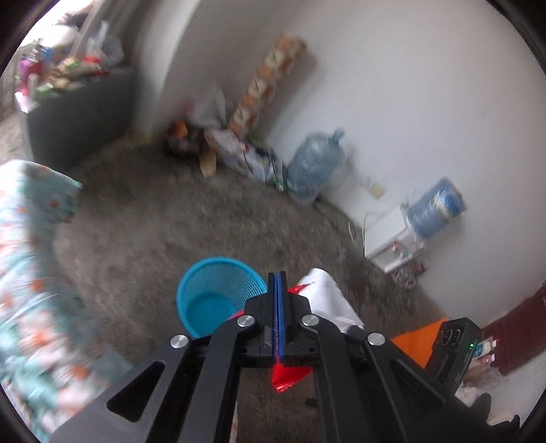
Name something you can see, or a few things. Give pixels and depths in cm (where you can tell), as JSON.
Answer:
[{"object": "floral bedspread", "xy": [30, 272]}, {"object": "water jug", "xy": [314, 163]}, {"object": "red plastic wrapper", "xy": [286, 375]}, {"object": "patterned roll", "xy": [266, 81], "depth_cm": 90.9}, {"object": "blue plastic mesh wastebasket", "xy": [218, 296]}, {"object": "dark cabinet", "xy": [78, 112]}]

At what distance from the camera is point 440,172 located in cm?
100.8

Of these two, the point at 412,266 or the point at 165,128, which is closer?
the point at 165,128

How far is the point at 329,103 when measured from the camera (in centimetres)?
105.1

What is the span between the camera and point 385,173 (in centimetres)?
119.1

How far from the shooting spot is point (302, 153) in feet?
3.667

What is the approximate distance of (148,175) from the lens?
81.9 centimetres

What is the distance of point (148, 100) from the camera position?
778 millimetres

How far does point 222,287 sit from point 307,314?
598 mm

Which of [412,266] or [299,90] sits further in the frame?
[412,266]

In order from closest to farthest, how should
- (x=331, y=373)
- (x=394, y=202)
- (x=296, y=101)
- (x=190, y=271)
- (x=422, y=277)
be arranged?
(x=331, y=373) → (x=190, y=271) → (x=296, y=101) → (x=394, y=202) → (x=422, y=277)

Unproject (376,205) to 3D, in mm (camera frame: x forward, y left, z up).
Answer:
(1353, -730, 166)

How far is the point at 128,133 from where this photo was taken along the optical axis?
2.870 feet

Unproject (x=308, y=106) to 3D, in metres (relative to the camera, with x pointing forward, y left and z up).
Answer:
(1.105, -0.214, 0.746)

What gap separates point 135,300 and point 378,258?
1.398 meters

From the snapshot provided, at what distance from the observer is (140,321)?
52.1 cm

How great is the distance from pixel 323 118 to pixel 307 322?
1.299m

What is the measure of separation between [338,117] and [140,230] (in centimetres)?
119.4
